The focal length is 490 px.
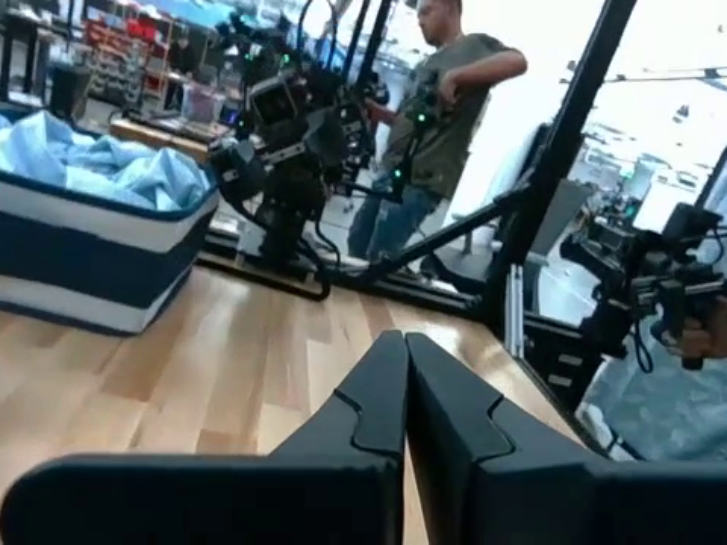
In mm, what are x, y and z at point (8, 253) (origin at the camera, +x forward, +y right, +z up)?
(402, -297, 16)

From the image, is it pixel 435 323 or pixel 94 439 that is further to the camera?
pixel 435 323

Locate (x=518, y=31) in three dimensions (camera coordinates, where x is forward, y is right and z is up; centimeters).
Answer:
(342.4, 108.0, 168.3)

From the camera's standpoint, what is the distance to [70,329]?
15.97 inches

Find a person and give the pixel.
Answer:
(465, 124)

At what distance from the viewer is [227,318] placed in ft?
1.70

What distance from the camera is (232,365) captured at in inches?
17.23

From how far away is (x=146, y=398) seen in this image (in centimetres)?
36.0

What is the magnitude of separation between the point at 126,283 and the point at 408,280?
491mm

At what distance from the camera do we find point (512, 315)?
2.488 ft

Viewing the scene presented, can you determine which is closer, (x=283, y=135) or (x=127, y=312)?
(x=127, y=312)

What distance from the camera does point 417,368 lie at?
0.09 metres

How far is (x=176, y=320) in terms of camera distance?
0.48 meters

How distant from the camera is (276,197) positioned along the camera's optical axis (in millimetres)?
683

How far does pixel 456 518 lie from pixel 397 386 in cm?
2.1

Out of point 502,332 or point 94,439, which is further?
point 502,332

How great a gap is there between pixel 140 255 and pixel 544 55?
3706mm

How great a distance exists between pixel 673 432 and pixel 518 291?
3.20m
